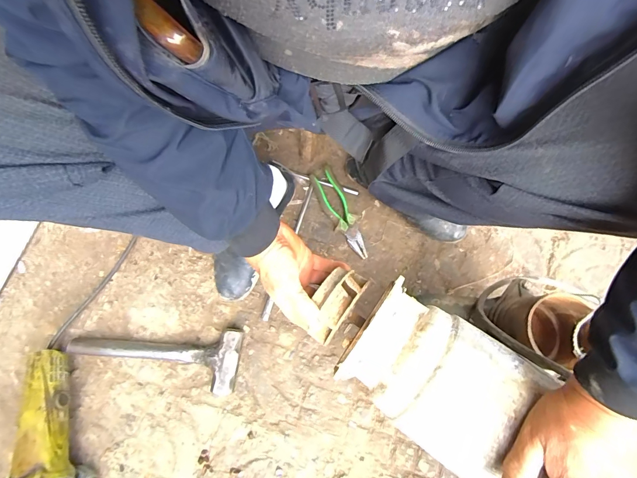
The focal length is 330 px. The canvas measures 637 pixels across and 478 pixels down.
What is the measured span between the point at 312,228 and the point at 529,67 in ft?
1.637

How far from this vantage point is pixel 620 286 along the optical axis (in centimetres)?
26.6

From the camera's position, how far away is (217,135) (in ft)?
0.980

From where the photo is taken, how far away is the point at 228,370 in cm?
55.8

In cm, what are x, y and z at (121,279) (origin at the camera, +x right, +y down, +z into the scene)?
(-37.7, 7.8, 63.8)

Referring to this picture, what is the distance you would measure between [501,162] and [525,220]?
81 millimetres

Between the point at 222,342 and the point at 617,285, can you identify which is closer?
the point at 617,285

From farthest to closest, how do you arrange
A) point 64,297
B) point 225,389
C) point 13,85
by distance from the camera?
point 64,297
point 225,389
point 13,85

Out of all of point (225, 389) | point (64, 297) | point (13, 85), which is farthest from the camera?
point (64, 297)

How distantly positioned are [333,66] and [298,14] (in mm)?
75

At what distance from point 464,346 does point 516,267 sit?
36.3 centimetres

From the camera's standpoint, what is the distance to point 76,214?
35.9 centimetres

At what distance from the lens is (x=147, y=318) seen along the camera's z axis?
2.027ft

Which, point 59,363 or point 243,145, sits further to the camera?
point 59,363

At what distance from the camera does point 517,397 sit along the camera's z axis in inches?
13.00

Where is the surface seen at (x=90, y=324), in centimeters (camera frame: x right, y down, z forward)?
(-42.4, 15.9, 61.9)

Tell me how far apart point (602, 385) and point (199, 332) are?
0.564 metres

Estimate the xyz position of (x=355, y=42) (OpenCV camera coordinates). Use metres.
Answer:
(0.022, -0.116, 0.196)

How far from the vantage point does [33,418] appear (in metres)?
0.509

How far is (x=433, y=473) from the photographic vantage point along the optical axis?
21.79 inches

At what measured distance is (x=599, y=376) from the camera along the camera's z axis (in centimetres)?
26.7

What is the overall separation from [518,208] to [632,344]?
14.6 cm

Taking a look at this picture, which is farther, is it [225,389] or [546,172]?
[225,389]
